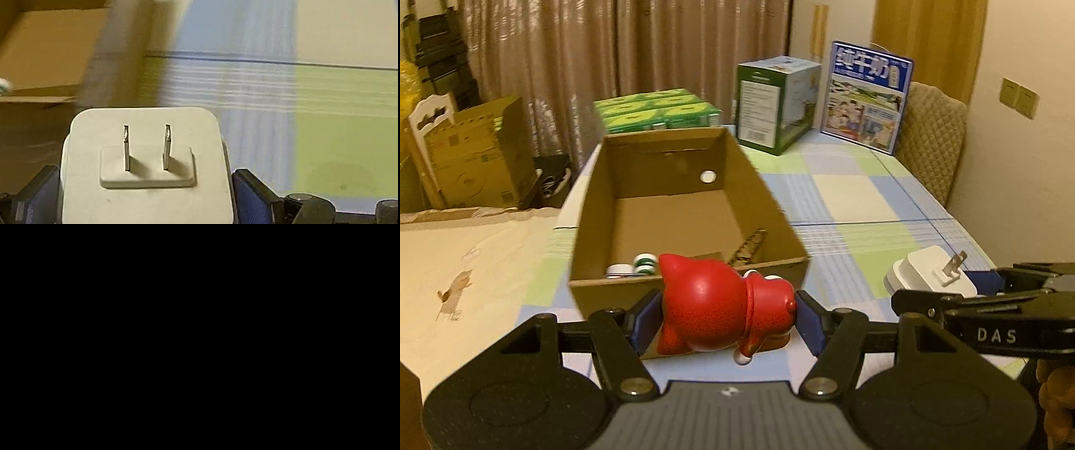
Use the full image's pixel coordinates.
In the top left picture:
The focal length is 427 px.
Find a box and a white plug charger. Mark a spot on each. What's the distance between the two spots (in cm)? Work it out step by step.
Box: at (10, 137), depth ~ 28.2 cm
White plug charger: at (145, 194), depth ~ 11.7 cm
Difference across the image ~ 9.5 cm
Depth difference = 28.2 - 11.7 = 16.5 cm
Total distance = sqrt(difference across the image**2 + depth difference**2) = sqrt(9.5**2 + 16.5**2) = 19.0 cm
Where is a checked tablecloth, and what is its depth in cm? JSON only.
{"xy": [347, 91], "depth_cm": 41.0}
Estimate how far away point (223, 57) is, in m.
0.479
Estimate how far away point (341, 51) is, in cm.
45.8
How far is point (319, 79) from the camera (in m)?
0.430
